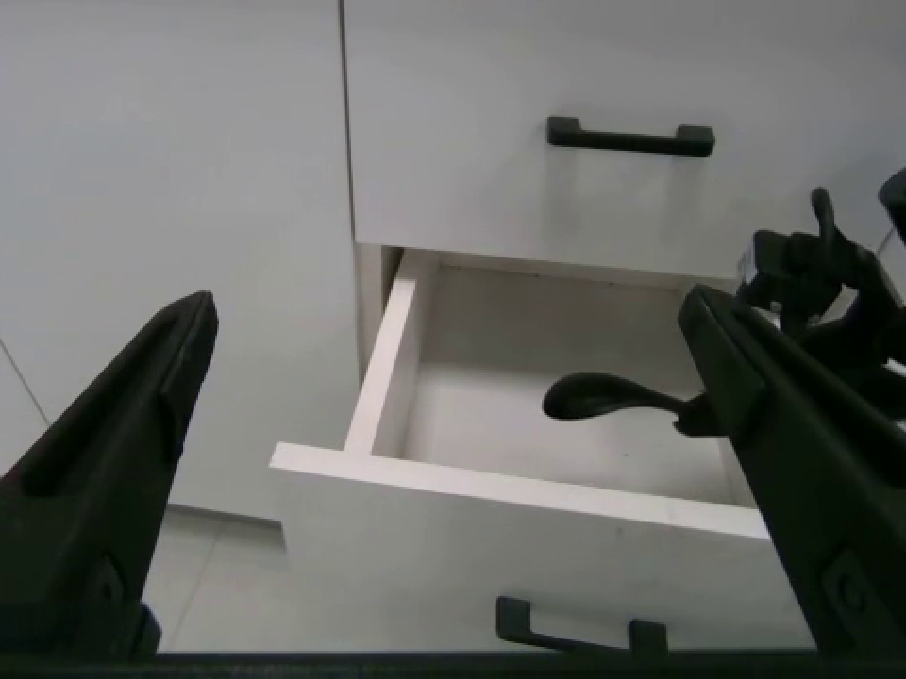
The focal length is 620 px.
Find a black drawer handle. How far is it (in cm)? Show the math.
Pixel: (695, 140)
Edges: (547, 131), (715, 142)
Size in the image = sqrt((715 - 547)^2 + (142 - 131)^2) = 168 px
True size: about 10.1 cm
Depth = focal length * true size / size in the image = 620 * 10.1 / 168 = 37.3 cm
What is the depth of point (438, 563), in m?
0.37
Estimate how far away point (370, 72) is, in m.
0.40
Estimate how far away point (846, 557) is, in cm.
8.3
